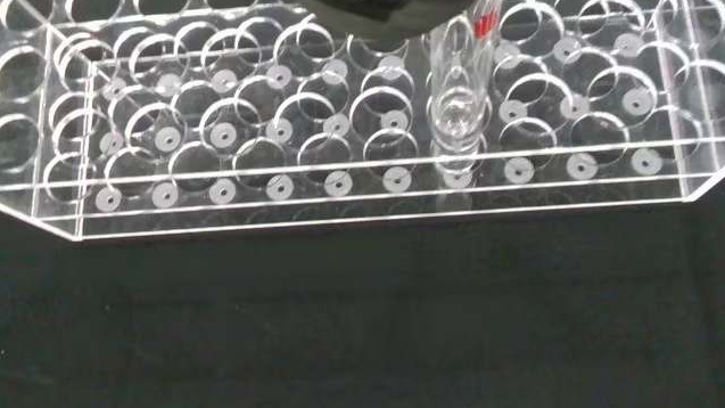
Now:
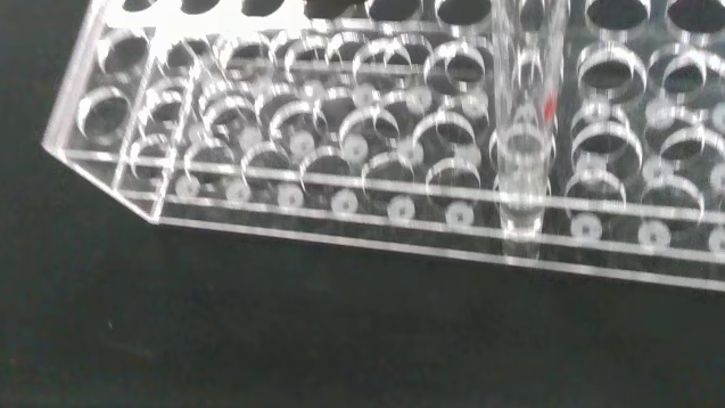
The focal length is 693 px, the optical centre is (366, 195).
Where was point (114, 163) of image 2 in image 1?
[28, 189]
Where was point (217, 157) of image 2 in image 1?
[142, 166]
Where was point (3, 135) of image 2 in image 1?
out of view
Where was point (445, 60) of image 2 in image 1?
hidden
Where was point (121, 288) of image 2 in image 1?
[44, 309]
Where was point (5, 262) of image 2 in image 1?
out of view
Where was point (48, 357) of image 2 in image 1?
out of view
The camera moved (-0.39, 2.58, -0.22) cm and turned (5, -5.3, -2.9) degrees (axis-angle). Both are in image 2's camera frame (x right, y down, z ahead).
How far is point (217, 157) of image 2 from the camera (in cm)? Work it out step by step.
In image 1: (142, 166)
Lens distortion: small
With the camera's turn undone = (142, 166) rotated by (-5, 5.3, 2.9) degrees = (211, 217)
Parallax in y = 217 - 157 = 60 px
Pixels from centre = 217 - 195 = 22 px
Depth = (focal length * move down - pixels from centre * move ahead) / parallax = (693 * 2.58 - 22 * (-0.22)) / 60 = (1787.94 - (-4.84)) / 60 = 1792.78 / 60 = 29.9 cm
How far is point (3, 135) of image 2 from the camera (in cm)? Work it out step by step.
In image 1: out of view, so can't triangulate
Estimated depth ≈ 33.3 cm
